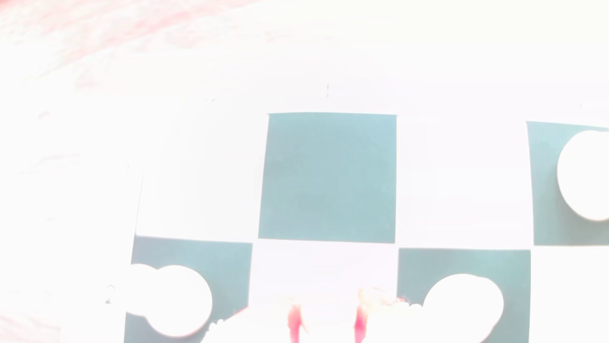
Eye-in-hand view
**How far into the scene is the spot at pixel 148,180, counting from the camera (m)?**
0.149m.

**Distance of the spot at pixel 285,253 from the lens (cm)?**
13.5cm.

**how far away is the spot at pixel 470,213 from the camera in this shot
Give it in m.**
0.130m.

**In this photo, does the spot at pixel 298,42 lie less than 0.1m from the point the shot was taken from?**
Nope.

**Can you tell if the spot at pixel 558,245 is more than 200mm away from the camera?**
Nope.

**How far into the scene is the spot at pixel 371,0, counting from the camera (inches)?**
6.2in.

